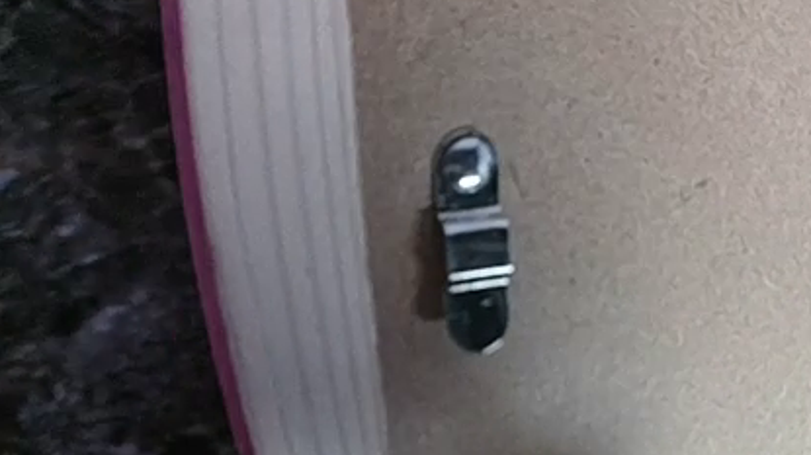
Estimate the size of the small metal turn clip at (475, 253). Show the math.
True size ≈ 3.0 cm
Edge pixels: (461, 129), (487, 352)
Apparent size = √((487 - 461)² + (352 - 129)²) = 225 px
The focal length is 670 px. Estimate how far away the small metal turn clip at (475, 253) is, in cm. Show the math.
Distance = focal length × true size / apparent size = 670 × 3.0 / 225 = 8.9 cm
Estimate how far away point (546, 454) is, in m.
0.106
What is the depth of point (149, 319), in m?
0.069
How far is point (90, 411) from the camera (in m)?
0.068
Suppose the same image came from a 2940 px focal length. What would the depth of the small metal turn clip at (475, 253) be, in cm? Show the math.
Distance = focal length × true size / apparent size = 2940 × 3.0 / 225 = 39.2 cm
